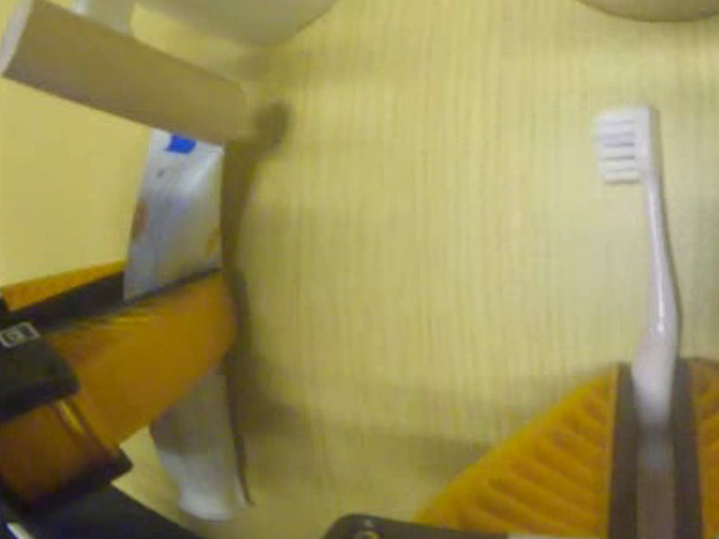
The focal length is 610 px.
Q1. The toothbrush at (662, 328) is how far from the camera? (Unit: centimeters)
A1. 13.4

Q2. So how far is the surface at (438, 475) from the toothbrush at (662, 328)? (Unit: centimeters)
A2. 9.3

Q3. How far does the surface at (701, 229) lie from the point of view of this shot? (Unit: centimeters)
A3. 12.8

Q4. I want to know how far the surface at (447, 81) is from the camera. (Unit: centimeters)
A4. 16.7

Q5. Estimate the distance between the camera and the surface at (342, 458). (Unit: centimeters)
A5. 20.6

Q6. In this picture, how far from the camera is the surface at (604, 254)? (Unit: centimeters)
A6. 14.4

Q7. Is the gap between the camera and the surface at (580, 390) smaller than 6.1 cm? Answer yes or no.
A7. no

